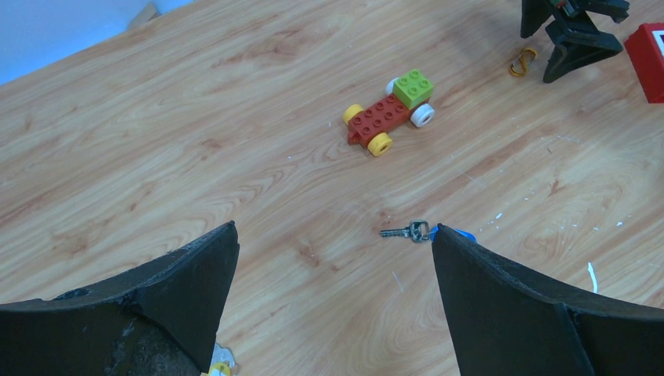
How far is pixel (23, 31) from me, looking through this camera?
The depth is 0.441 m.
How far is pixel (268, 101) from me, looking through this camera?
The depth is 0.431 m.
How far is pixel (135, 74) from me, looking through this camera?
The depth is 0.456 m.
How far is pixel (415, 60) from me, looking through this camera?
The depth is 0.446 m.
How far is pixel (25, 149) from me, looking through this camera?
The depth is 0.420 m.
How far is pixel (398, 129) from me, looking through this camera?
The depth is 0.409 m.
